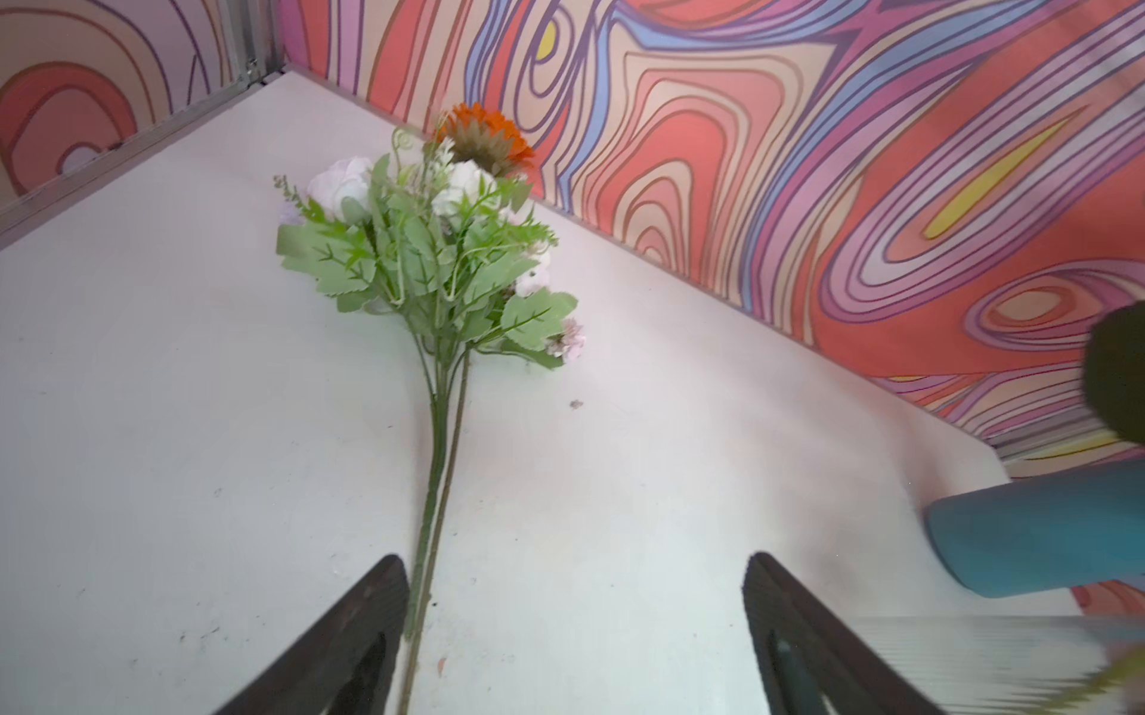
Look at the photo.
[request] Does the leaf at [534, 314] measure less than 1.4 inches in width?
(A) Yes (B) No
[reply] B
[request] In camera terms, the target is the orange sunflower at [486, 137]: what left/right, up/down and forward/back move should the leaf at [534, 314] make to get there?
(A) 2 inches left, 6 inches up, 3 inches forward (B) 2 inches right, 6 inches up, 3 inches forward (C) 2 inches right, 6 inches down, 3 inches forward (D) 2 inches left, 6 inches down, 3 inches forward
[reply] A
